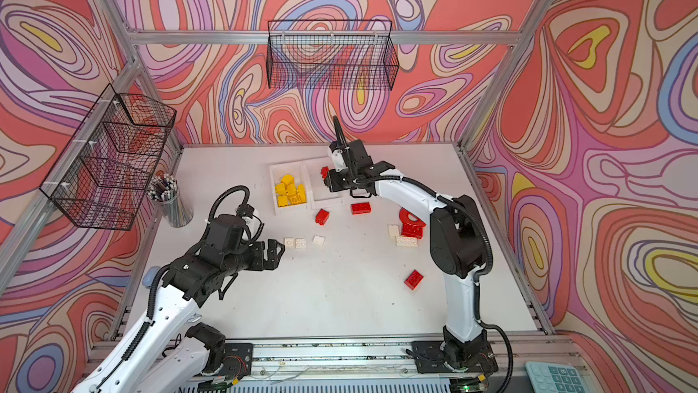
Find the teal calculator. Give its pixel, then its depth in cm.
(563, 385), 69.7 cm
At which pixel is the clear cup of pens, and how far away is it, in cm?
(163, 190), 88.5 cm
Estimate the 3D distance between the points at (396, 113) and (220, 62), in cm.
68.8
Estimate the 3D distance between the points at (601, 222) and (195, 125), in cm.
128.3
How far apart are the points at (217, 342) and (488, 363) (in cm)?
65.3
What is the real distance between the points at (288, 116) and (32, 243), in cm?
84.8
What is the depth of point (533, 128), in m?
0.900
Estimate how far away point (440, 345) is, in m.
0.762
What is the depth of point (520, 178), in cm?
95.3
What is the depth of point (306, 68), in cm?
104.8
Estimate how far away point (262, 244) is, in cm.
66.4
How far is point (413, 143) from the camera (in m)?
1.295
